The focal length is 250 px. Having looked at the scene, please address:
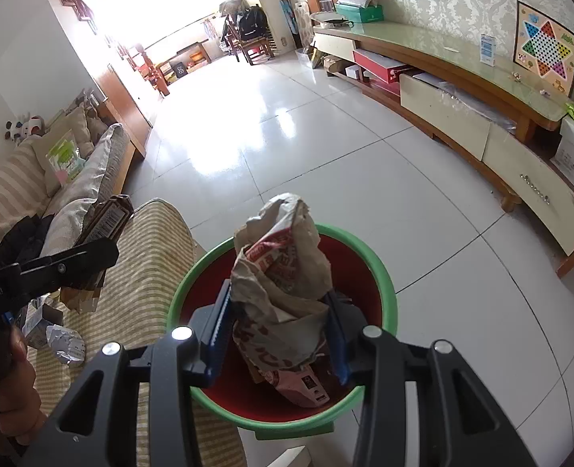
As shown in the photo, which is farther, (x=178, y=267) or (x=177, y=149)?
(x=177, y=149)

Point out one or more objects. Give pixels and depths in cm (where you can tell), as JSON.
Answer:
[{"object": "carton", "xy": [109, 217]}, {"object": "crumpled paper bag", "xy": [279, 265], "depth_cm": 10.1}]

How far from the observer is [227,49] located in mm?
3091

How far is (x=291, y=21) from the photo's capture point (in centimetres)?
198.1

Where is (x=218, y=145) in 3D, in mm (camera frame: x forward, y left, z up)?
(1332, 395, 514)

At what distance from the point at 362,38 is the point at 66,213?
60.56 inches

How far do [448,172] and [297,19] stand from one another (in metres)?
2.380

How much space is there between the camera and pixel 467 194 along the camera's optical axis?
2.266ft

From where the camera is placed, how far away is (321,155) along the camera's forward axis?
39.74 inches

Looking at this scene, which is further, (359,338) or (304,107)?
(304,107)

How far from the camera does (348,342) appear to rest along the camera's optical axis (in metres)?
0.078

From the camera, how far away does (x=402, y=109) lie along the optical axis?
3.118 feet

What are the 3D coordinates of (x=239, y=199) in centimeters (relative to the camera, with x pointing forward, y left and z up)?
(99.7, 19.5, 14.0)

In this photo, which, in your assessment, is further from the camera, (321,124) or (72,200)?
(321,124)

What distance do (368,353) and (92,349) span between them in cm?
36.6

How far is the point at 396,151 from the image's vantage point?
900 millimetres

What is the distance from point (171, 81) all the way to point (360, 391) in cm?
458.3

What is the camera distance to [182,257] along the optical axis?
369mm
